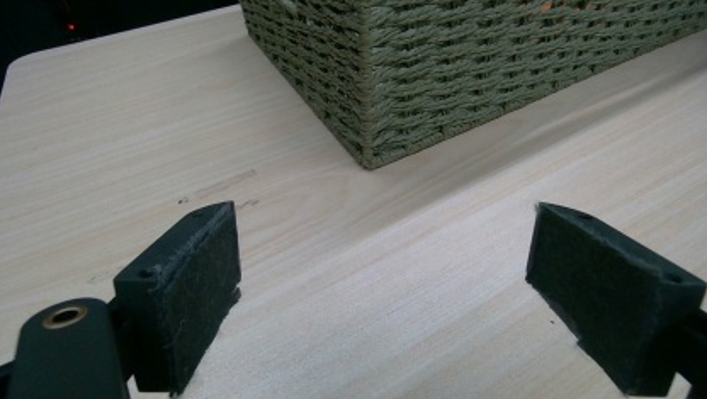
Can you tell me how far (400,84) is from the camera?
209 mm

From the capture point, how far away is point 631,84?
29.1 cm

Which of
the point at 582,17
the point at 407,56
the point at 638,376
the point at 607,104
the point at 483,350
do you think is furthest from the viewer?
the point at 607,104

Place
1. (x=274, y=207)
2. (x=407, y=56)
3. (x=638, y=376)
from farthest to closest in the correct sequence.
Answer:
1. (x=274, y=207)
2. (x=407, y=56)
3. (x=638, y=376)

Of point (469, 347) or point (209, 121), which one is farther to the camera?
point (209, 121)

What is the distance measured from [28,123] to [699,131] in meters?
0.507

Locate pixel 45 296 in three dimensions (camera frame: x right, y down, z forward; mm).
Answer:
(-160, 50, 188)

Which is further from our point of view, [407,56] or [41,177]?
[41,177]

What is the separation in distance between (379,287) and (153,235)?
0.442ft

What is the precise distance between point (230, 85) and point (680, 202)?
33.1 centimetres

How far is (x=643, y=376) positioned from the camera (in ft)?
0.222

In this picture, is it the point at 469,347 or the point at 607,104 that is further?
the point at 607,104

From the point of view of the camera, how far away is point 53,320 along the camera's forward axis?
6.2 cm

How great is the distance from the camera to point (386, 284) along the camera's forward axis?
0.183 metres

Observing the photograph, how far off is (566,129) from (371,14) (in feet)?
0.545

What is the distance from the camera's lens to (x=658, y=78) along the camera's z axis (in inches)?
11.58

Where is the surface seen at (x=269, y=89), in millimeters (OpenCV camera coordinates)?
(-73, -95, 316)

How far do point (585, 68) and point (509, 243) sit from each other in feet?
0.603

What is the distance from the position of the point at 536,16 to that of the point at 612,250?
210mm

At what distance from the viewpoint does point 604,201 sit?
0.212 meters

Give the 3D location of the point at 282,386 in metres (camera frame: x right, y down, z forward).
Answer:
(-0.030, 0.078, 0.153)

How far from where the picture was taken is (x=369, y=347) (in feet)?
0.532

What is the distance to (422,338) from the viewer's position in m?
0.164
